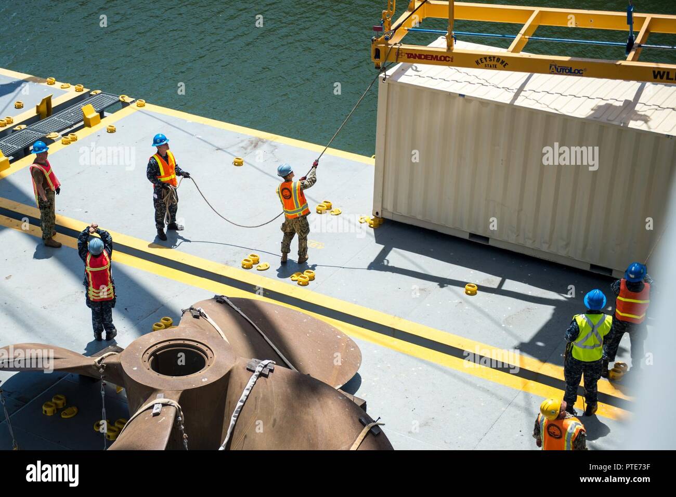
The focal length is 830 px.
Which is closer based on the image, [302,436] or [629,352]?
[302,436]

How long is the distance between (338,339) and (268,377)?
6.34ft

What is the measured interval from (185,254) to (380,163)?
3.31m

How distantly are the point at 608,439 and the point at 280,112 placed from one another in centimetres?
1141

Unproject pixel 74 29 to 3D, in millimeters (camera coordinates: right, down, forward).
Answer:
(-7173, -5958, 22672)

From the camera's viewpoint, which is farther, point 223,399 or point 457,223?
point 457,223

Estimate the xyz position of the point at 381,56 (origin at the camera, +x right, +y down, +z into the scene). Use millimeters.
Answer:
(611, -2705, 11742)

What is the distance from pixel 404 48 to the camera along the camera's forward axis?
11539mm

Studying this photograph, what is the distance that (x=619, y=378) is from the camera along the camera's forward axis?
10.0 meters

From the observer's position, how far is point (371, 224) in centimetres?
1333

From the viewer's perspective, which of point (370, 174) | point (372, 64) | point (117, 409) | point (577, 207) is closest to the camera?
point (117, 409)

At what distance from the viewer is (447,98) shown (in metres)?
12.0

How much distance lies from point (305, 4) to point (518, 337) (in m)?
16.1

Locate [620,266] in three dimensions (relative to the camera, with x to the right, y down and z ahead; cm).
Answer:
(394, 26, 1162)

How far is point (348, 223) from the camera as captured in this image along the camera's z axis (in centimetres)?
1343

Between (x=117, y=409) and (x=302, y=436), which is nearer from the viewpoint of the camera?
(x=302, y=436)

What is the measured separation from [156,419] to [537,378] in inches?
192

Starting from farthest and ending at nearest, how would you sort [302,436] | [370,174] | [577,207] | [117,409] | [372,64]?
[372,64], [370,174], [577,207], [117,409], [302,436]

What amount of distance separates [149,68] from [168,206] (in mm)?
8848

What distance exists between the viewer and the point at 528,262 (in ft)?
40.7

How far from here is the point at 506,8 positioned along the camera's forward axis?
12398mm

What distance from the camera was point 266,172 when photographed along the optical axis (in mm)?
14859

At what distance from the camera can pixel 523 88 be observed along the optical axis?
473 inches
